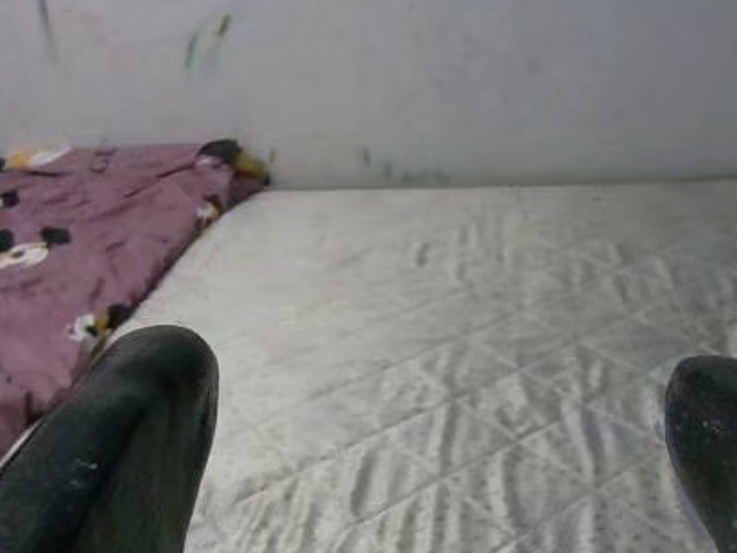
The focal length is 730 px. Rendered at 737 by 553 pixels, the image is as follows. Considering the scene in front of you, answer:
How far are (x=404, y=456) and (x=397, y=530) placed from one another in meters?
0.092

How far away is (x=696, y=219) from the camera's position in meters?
1.085

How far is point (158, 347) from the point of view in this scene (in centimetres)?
9.3

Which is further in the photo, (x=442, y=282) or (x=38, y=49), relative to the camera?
(x=38, y=49)

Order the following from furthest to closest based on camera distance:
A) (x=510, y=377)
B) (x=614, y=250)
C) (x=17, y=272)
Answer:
(x=17, y=272), (x=614, y=250), (x=510, y=377)

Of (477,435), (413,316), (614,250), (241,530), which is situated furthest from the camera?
(614,250)

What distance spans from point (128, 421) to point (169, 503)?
0.050 feet

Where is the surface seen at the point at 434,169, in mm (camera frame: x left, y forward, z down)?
(-119, 1333, -190)

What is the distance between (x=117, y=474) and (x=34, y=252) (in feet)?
3.942

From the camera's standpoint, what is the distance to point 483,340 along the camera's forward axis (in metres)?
0.853

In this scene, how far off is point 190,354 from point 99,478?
0.029 m

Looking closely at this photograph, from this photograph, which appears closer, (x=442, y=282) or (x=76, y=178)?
(x=442, y=282)

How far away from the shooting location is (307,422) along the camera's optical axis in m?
0.748

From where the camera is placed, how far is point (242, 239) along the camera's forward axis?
1196 millimetres

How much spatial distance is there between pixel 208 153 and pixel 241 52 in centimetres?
18.3

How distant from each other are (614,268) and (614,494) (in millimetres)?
436

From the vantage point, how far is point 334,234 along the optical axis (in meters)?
1.181

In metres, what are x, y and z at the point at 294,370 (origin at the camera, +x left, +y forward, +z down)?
(0.084, 0.839, 0.109)

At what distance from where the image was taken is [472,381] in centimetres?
78.0

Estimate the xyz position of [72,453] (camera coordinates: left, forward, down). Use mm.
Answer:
(28, 69, 17)

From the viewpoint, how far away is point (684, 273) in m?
0.945

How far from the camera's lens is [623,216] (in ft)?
3.697

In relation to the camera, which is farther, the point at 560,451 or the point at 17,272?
the point at 17,272
